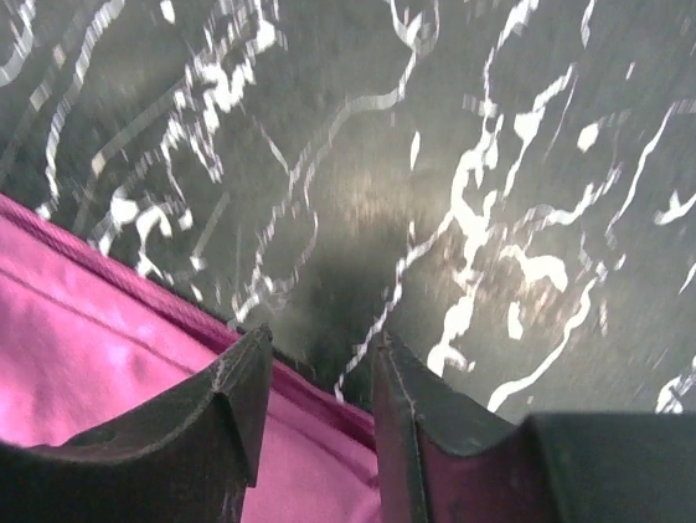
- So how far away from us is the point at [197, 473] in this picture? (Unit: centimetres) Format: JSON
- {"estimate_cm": 7.6}
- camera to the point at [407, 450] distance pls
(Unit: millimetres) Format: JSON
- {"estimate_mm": 79}
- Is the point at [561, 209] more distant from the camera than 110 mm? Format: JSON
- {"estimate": true}
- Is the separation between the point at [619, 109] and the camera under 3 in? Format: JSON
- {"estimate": false}
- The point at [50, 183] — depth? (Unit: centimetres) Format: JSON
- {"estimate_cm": 20.0}
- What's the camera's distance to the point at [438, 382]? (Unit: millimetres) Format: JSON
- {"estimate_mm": 101}
